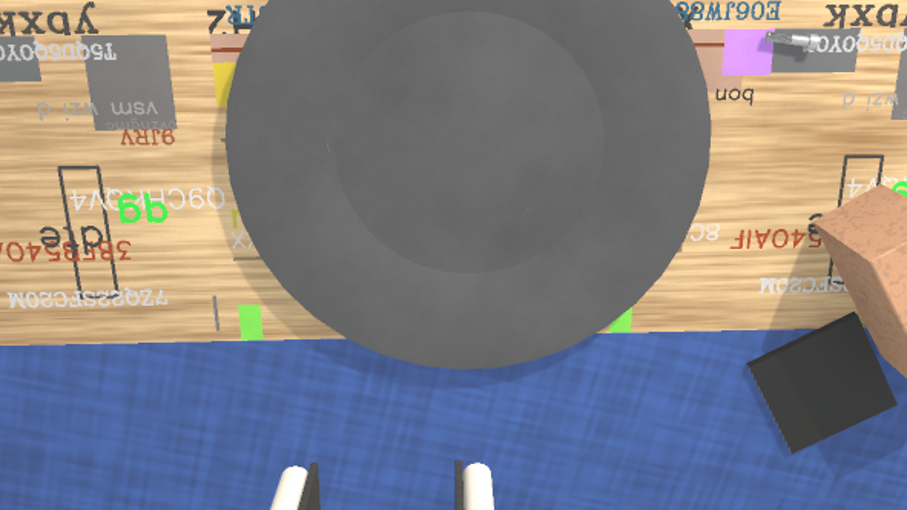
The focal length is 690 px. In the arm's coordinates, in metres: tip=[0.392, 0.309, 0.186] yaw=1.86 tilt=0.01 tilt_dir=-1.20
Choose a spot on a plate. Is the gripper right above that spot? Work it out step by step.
Plate: at (468, 132)
Going straight down, the gripper lands at: (431, 146)
Gap right in the image ≈ 0.019 m
Gap up in the image ≈ 0.007 m
Image right, in the arm's axes = (cos(yaw), sin(yaw)) = (cos(1.86), sin(1.86)) = (-0.285, 0.958)
Image up, in the arm's axes = (-sin(yaw), cos(yaw)) = (-0.958, -0.285)
Move = gap right · image right + gap up · image up = 0.019 · (-0.285, 0.958) + 0.007 · (-0.958, -0.285) = (-0.012, 0.016) m
Target = tip + move = (0.392, 0.309) + (-0.012, 0.016) = (0.380, 0.325) m
Length of the move = √((-0.012)² + 0.016²) = 0.02000 m
Lined up (within 0.02 m)? 0.02000 ≥ 0.02, so no
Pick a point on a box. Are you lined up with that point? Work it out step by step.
Box: at (904, 286)
Going straight down, the gripper lands at: (431, 146)
Gap right in the image ≈ 0.215 m
Gap up in the image ≈ -0.052 m
Image right, in the arm's axes = (cos(yaw), sin(yaw)) = (cos(1.86), sin(1.86)) = (-0.285, 0.958)
Image up, in the arm's axes = (-sin(yaw), cos(yaw)) = (-0.958, -0.285)
Move = gap right · image right + gap up · image up = 0.215 · (-0.285, 0.958) + (-0.052) · (-0.958, -0.285) = (-0.011, 0.221) m
Target = tip + move = (0.392, 0.309) + (-0.011, 0.221) = (0.381, 0.530) m
Length of the move = √((-0.011)² + 0.221²) = 0.221 m
Lined up (within 0.02 m)? 0.221 ≥ 0.02, so no
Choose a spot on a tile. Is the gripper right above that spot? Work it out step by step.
Tile: at (823, 383)
Going straight down, the gripper lands at: (431, 146)
Gap right in the image ≈ 0.214 m
Gap up in the image ≈ -0.134 m
Image right, in the arm's axes = (cos(yaw), sin(yaw)) = (cos(1.86), sin(1.86)) = (-0.285, 0.958)
Image up, in the arm's axes = (-sin(yaw), cos(yaw)) = (-0.958, -0.285)
Move = gap right · image right + gap up · image up = 0.214 · (-0.285, 0.958) + (-0.134) · (-0.958, -0.285) = (0.067, 0.243) m
Target = tip + move = (0.392, 0.309) + (0.067, 0.243) = (0.459, 0.552) m
Length of the move = √(0.067² + 0.243²) = 0.252 m
Lined up (within 0.02 m)? 0.252 ≥ 0.02, so no
